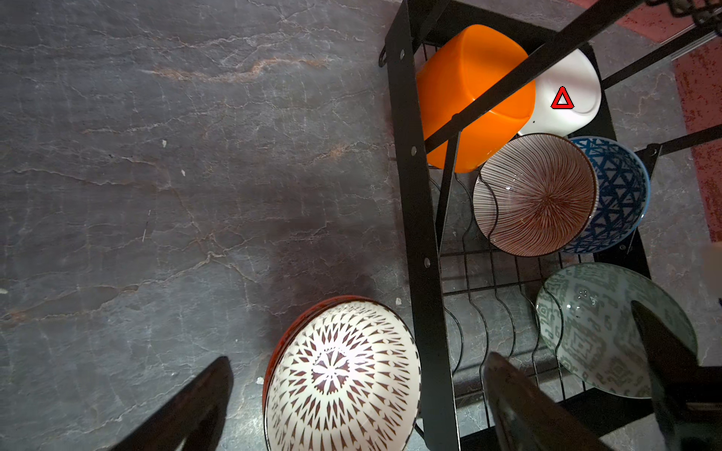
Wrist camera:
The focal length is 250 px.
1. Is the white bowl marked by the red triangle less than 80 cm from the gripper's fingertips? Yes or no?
Yes.
